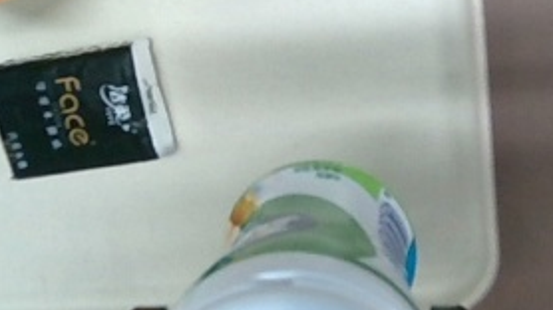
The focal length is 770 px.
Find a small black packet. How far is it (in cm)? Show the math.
Pixel: (86, 110)
Opposite edges: (69, 54), (89, 167)
Apparent span = √((89 − 69)² + (167 − 54)²) = 115 px
Physical span ≈ 5.2 cm
Depth = focal length × physical span / apparent span = 770 × 5.2 / 115 = 34.8 cm
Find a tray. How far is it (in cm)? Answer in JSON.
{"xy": [311, 20], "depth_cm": 34.8}
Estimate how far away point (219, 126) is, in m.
0.364
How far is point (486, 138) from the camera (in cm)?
34.9
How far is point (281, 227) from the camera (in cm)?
16.7
